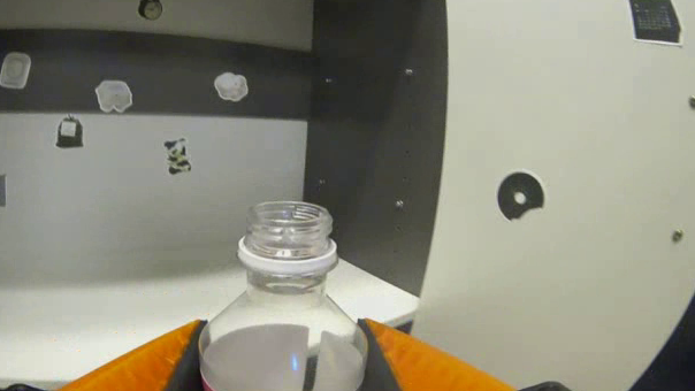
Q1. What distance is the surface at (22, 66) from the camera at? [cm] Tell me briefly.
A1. 27.1 centimeters or so.

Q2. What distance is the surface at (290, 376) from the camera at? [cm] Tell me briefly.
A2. 9.9 centimeters or so.

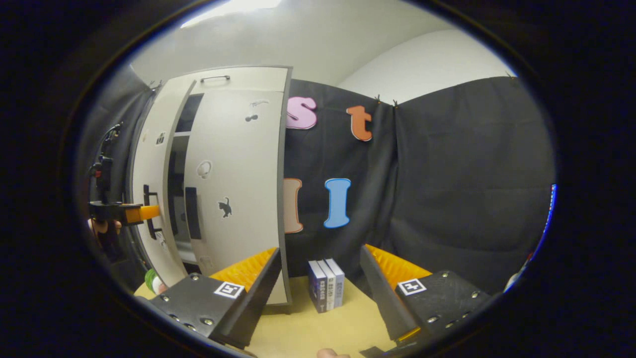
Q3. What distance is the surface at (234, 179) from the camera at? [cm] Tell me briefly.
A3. 41.6 centimeters or so.

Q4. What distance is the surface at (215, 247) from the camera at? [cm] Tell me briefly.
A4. 38.5 centimeters or so.

